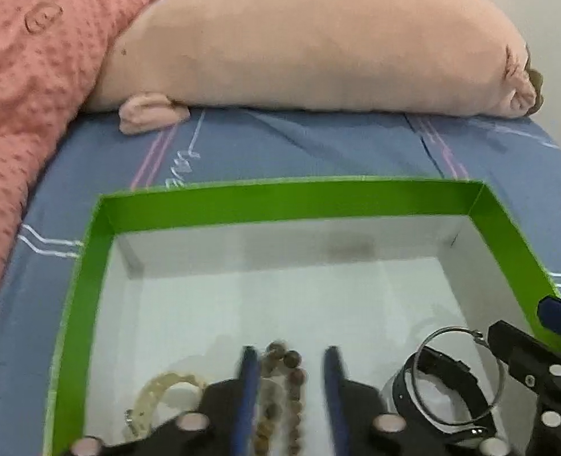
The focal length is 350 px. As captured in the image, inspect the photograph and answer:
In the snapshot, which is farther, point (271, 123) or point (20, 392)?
point (271, 123)

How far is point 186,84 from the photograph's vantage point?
39.1 cm

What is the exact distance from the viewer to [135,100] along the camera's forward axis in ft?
1.222

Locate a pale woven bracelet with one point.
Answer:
[169, 390]

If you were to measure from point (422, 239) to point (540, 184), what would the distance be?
0.272 meters

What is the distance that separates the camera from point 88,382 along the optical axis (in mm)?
150

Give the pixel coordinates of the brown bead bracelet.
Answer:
[283,413]

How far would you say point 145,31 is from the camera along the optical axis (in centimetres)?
37.9

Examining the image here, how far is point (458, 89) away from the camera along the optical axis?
1.305 feet

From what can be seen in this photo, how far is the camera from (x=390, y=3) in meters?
0.355

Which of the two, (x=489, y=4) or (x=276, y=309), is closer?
(x=276, y=309)

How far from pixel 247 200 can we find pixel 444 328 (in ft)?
0.533

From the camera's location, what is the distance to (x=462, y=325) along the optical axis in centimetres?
22.7

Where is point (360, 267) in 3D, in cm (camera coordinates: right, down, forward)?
(6.1, 2.9, 26.2)

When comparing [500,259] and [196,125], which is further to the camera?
[196,125]

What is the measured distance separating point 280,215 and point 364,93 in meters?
0.256

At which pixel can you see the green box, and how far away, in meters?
(288, 202), 0.226 meters

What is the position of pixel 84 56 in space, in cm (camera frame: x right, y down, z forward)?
(-23.6, -21.6, 34.1)

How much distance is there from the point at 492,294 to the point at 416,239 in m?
0.075

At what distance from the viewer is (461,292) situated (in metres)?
0.247
